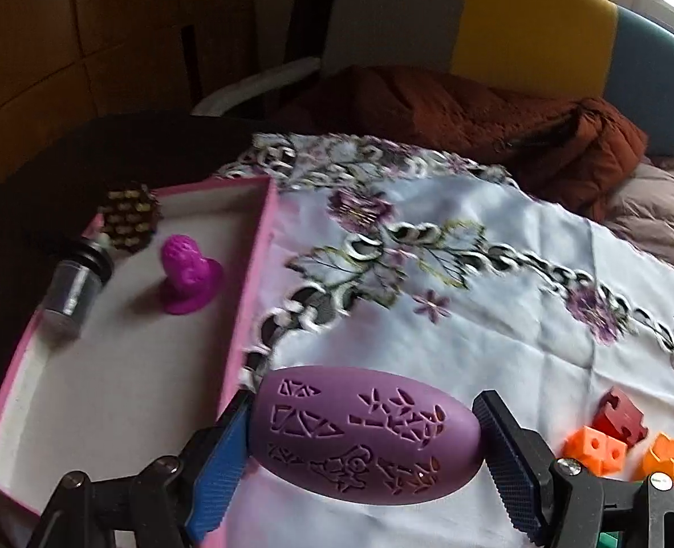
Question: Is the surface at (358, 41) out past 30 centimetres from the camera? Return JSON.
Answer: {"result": true}

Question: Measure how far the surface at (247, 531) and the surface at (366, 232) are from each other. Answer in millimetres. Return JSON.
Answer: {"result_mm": 243}

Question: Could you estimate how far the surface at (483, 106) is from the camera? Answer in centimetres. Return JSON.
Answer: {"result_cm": 60.9}

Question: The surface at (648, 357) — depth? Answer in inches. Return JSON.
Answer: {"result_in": 8.2}

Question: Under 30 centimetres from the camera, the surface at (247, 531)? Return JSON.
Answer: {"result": true}

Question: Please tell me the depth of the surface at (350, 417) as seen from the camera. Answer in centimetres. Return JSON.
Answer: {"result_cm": 9.4}

